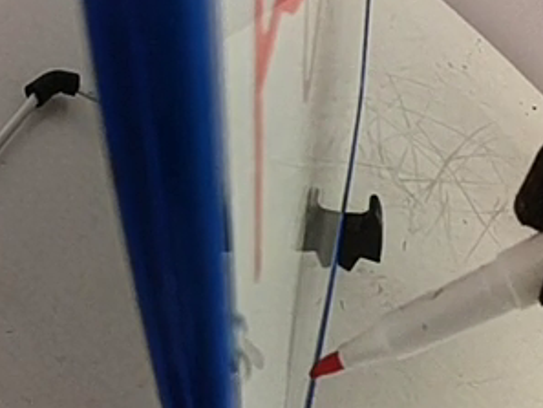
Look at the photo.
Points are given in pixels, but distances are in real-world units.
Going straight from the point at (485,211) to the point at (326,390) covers 8.6 in.
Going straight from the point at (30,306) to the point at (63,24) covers 6.5 in.
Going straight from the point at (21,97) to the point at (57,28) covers 2.4 in.
